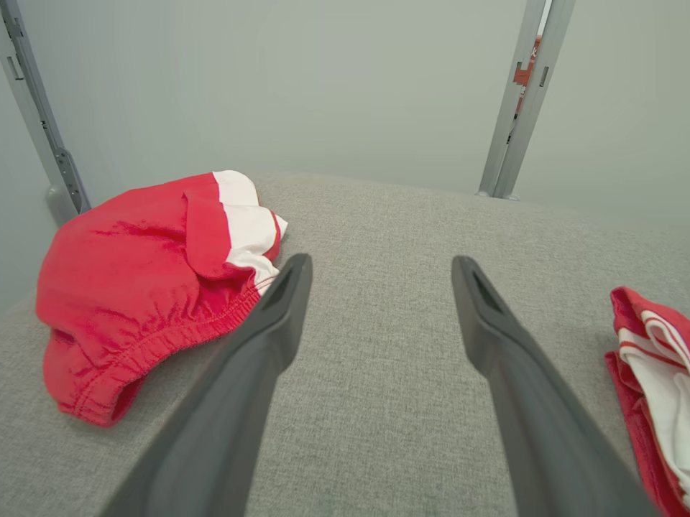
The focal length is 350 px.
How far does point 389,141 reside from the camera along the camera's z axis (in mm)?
722

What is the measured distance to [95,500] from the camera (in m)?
0.166

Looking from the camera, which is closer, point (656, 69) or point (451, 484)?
point (451, 484)

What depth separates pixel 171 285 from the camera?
0.227 metres

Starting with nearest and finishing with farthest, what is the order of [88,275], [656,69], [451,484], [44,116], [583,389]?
[451,484]
[583,389]
[88,275]
[656,69]
[44,116]

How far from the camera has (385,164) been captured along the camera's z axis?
753 mm

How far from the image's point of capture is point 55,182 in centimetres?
65.7

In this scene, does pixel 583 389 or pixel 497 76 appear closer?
pixel 583 389

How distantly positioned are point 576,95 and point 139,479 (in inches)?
31.55

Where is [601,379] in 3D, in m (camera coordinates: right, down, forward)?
(0.161, 0.077, 0.209)

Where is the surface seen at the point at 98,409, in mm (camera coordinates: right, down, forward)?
(-116, 71, 171)

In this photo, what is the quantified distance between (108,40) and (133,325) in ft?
2.522

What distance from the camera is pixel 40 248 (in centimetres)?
64.6

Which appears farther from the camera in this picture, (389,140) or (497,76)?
(389,140)

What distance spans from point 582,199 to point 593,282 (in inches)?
21.83

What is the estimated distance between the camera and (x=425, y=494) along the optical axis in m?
0.167

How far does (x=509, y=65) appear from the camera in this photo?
606 mm

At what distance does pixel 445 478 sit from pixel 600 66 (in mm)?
735

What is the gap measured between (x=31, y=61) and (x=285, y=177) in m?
0.704

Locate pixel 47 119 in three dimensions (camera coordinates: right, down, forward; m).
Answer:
(-0.671, -0.314, 0.803)

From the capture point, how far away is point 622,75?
578 millimetres

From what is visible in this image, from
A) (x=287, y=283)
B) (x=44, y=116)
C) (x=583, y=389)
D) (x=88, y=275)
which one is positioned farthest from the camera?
(x=44, y=116)

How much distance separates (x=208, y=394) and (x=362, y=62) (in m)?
0.703
